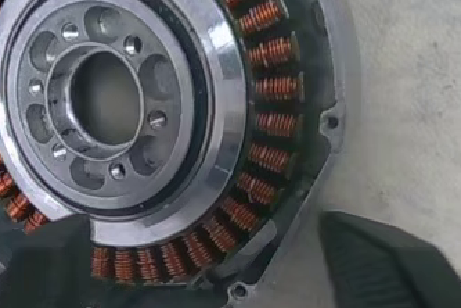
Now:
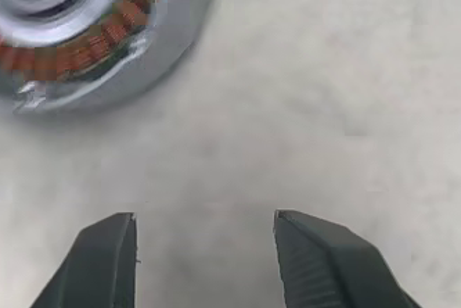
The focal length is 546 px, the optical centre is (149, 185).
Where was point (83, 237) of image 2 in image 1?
on the gripper
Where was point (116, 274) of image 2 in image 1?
on the gripper
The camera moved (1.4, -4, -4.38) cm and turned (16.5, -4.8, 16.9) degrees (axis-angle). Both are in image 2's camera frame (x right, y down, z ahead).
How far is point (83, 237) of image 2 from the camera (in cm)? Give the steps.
In image 1: it moves with the camera, so can't triangulate
Depth ≈ 9.1 cm
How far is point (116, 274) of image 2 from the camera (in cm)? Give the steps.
In image 1: it moves with the camera, so can't triangulate
Depth ≈ 7.7 cm
